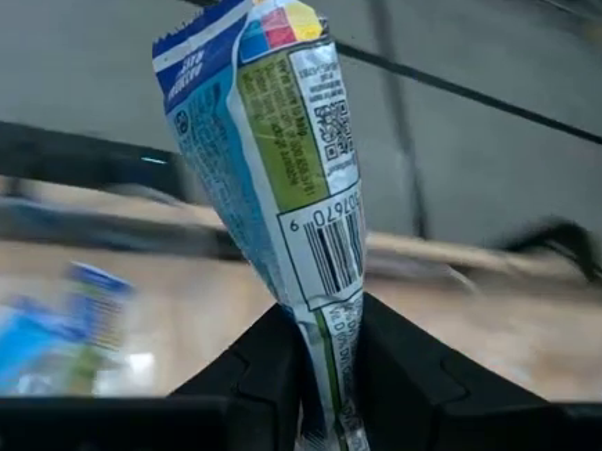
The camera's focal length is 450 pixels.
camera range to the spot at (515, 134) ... 2.458 m.
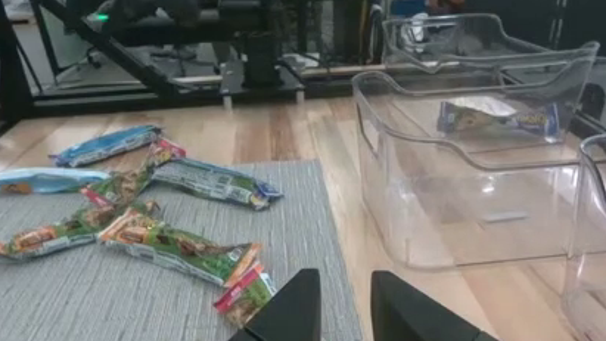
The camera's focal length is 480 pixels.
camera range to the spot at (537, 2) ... 4.764 m.
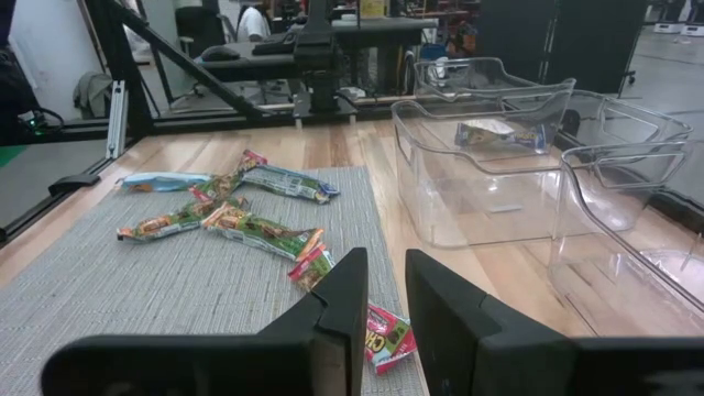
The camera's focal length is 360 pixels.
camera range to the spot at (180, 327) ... 0.277 m.
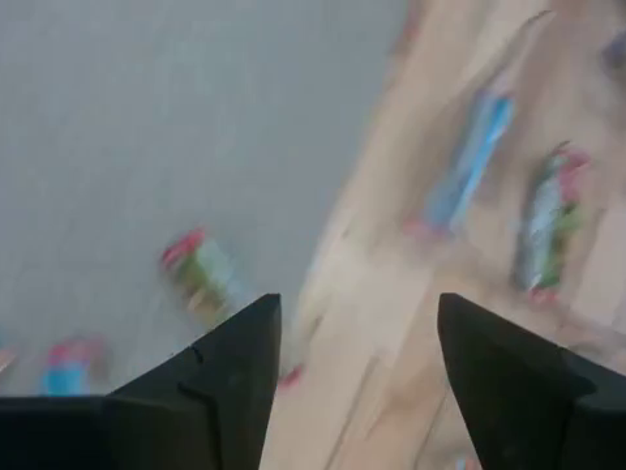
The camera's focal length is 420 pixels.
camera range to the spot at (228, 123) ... 0.327 m.
